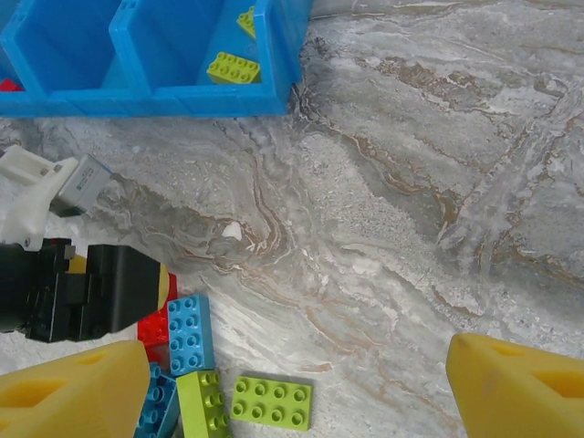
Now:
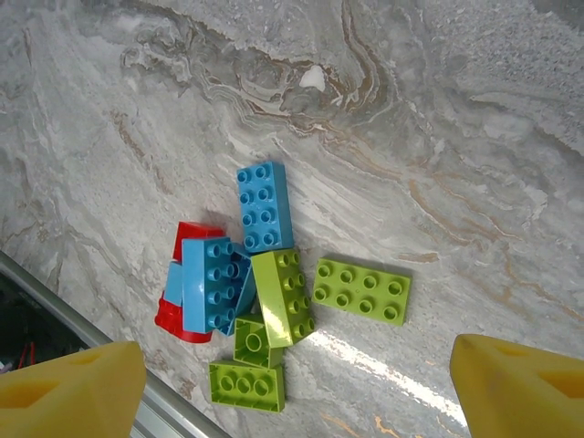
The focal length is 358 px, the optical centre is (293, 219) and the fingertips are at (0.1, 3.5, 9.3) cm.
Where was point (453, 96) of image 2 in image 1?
[330, 245]
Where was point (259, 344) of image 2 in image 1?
out of view
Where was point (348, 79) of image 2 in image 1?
[258, 232]
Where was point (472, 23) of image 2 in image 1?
[338, 199]
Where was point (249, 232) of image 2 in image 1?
[175, 356]
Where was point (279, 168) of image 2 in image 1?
[204, 300]
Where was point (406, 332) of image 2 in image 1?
[312, 437]
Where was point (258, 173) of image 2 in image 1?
[186, 304]
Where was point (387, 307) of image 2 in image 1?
[294, 413]
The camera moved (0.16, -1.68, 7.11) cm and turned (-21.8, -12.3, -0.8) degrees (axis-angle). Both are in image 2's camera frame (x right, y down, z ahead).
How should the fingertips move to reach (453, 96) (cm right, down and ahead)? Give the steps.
Match in image 1: (330, 245)
Lens distortion: small
Corrected for the turn = (330, 245) rotated by (21.8, 12.3, 0.8) degrees = (416, 104)
Parallax in x = 416 - 453 = -37 px
Pixels from centre = 416 - 293 = 123 px
Depth = (focal length · move right - pixels from centre · move ahead) / parallax = (358 · 0.16 - 123 · 7.11) / (-37) = (57.28 - 874.53) / (-37) = -817.25 / (-37) = 22.1 cm
Right of the camera ≈ 10.0 cm
Down from the camera ≈ -7.7 cm
From the fingertips = (right, down, depth) - fingertips = (10.0, -7.7, 22.1) - (0.1, 3.5, 9.3) = (9.9, -11.2, 12.8) cm
Between the fingers? no
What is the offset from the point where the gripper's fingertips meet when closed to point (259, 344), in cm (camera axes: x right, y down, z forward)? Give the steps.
Match in image 1: out of view, so can't triangulate
Depth by eye ≈ 26.4 cm
Right of the camera = (x - centre x) · depth / focal length = (259 - 293) · 26.4 / 358 = -2.5 cm
Down from the camera = (y - centre y) · depth / focal length = (344 - 219) · 26.4 / 358 = 9.2 cm
From the fingertips = (right, down, depth) - fingertips = (-2.5, 9.2, 26.4) - (0.1, 3.5, 9.3) = (-2.6, 5.7, 17.1) cm
Between the fingers? no
